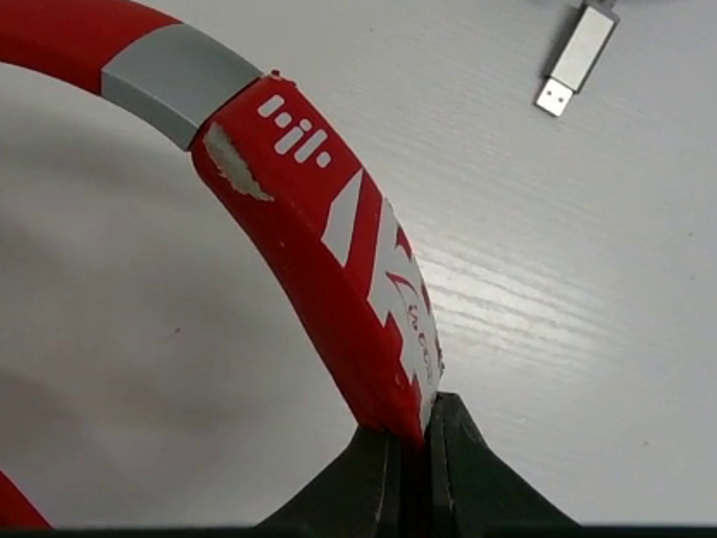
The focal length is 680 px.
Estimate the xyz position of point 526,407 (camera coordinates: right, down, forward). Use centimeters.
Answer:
(7.3, 6.0, 28.5)

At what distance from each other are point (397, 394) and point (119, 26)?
0.223 feet

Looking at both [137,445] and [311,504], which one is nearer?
[311,504]

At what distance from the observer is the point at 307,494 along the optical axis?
0.088 meters

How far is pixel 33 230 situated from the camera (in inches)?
10.51

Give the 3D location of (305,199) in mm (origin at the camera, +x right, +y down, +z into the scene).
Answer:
(-7, -10, 99)

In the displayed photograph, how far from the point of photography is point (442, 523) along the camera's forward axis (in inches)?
3.05

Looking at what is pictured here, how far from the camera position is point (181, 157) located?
27.2cm

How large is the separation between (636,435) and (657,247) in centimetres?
8.5

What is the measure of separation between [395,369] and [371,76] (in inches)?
7.67

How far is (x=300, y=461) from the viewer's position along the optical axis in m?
0.276

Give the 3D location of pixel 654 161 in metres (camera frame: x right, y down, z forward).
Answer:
(0.131, -0.048, 0.291)

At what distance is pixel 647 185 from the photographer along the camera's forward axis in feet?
0.954

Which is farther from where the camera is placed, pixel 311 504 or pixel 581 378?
pixel 581 378

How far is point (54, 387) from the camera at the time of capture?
10.53 inches

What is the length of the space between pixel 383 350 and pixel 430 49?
0.672ft

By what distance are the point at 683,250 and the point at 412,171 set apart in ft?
0.419

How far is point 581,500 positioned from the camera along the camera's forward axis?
0.288m

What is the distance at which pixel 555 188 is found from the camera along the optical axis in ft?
0.941

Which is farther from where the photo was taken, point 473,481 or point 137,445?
point 137,445

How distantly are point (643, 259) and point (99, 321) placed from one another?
227 millimetres
